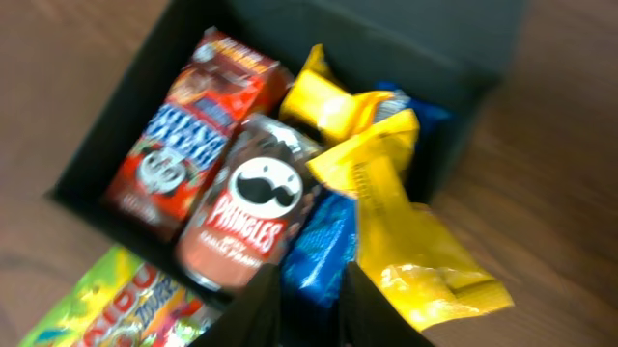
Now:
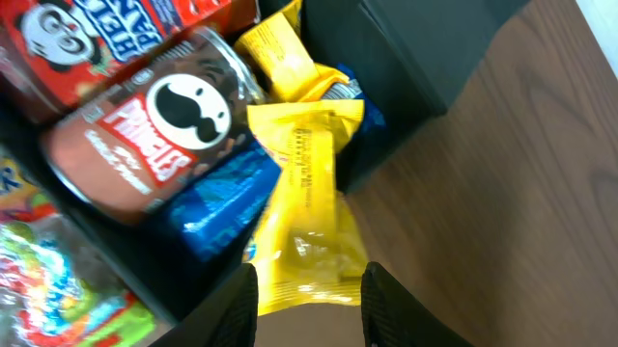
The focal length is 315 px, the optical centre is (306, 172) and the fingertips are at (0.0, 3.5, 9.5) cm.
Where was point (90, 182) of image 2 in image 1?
[215, 272]
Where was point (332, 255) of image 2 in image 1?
[432, 272]
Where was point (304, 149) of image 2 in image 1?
[367, 181]
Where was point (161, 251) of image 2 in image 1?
[290, 310]
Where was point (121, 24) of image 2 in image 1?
[195, 142]
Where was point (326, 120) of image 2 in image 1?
[379, 145]
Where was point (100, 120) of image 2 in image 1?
[206, 222]
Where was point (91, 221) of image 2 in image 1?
[224, 302]
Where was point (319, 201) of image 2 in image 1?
[397, 225]
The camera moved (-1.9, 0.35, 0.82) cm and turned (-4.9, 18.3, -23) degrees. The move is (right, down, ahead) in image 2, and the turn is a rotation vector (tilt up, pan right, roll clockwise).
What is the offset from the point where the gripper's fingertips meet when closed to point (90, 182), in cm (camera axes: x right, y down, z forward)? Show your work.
Match in image 1: (215, 272)
Lens distortion: small
Without the rotation = (215, 272) rotated by (4.9, -18.3, 23) degrees = (62, 187)
Disparity in x = 62 - 90 = -28 px
Pixels from centre = 62 - 306 = -244 px
Depth = (focal length * move right - pixels from centre * move ahead) / disparity = (315 * (-1.9) - (-244) * 0.82) / (-28) = (-598.5 - (-200.08)) / (-28) = -398.42 / (-28) = 14.2 cm
Right of the camera ≈ -9.9 cm
Down from the camera ≈ 0.5 cm
From the fingertips = (right, down, depth) - fingertips = (-9.9, 0.5, 14.2) - (0.0, 3.5, 9.5) = (-9.9, -3.0, 4.7) cm
Between the fingers? no
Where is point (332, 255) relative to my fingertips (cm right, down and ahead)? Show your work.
Match in image 1: (432, 272)
Lens distortion: small
Without the rotation = (432, 272) rotated by (4.9, -18.3, 23) degrees = (287, 258)
Disparity in x = 287 - 332 = -45 px
Pixels from centre = 287 - 306 = -19 px
Depth = (focal length * move right - pixels from centre * move ahead) / disparity = (315 * (-1.9) - (-19) * 0.82) / (-45) = (-598.5 - (-15.58)) / (-45) = -582.92 / (-45) = 13.0 cm
Right of the camera = (x - centre x) * depth / focal length = (332 - 306) * 13.0 / 315 = 1.1 cm
Down from the camera = (y - centre y) * depth / focal length = (255 - 172) * 13.0 / 315 = 3.4 cm
From the fingertips = (right, down, depth) - fingertips = (1.1, 3.4, 13.0) - (0.0, 3.5, 9.5) = (1.1, -0.1, 3.5) cm
Between the fingers? no
